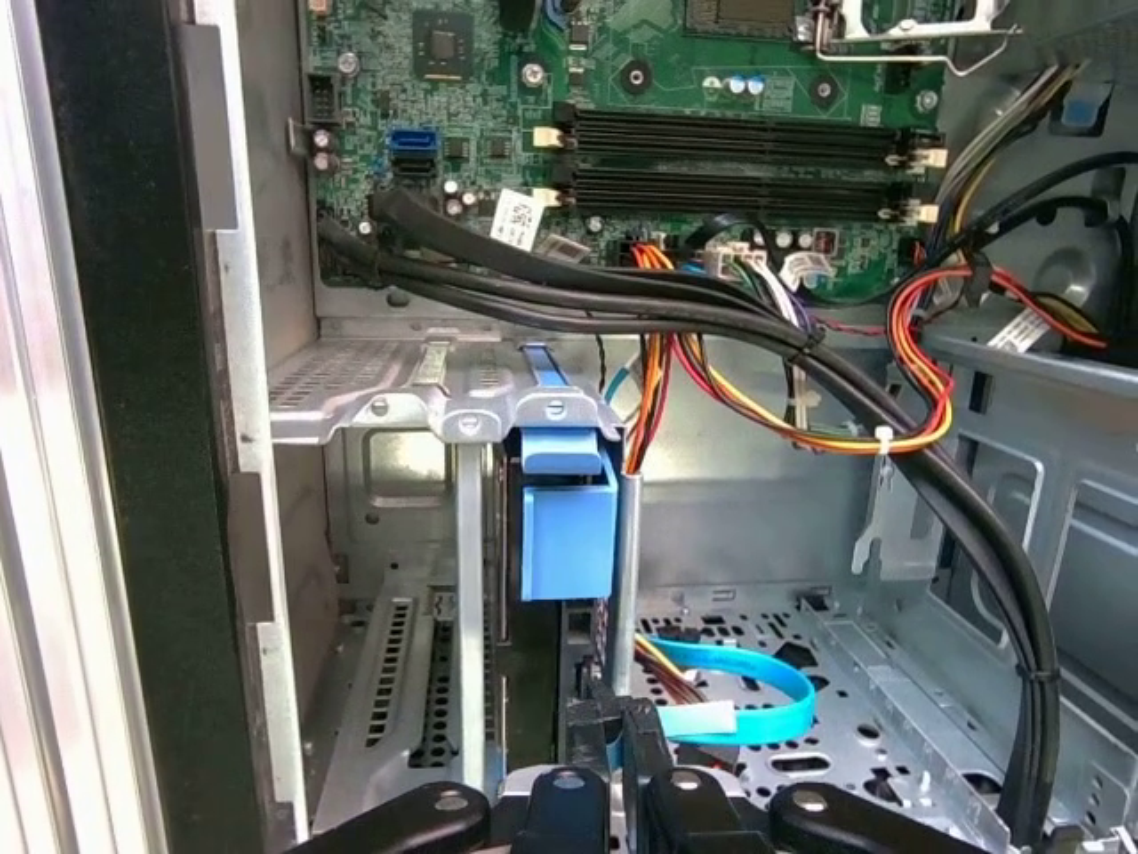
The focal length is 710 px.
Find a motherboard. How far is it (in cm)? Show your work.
Pixel: (649, 116)
Edge pixels: (304, 76), (925, 167)
Size in pixels = sqrt((925 - 304)^2 + (167 - 76)^2) = 628 px
Real size: about 23.4 cm
Distance = focal length * real size / size in pixels = 710 * 23.4 / 628 = 26.5 cm
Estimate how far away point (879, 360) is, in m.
0.308
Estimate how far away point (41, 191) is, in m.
0.111
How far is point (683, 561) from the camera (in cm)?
34.0
